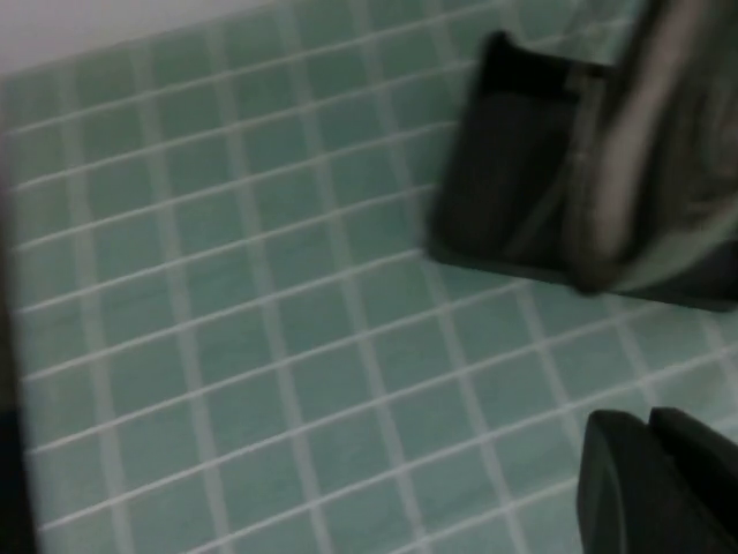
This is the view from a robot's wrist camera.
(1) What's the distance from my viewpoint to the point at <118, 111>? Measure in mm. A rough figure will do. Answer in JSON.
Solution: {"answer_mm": 480}
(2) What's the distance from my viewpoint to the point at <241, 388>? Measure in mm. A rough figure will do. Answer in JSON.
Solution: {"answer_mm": 416}
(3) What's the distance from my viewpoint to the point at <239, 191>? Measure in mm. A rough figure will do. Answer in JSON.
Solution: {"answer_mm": 460}
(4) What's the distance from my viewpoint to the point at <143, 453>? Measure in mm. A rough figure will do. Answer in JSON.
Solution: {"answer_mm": 402}
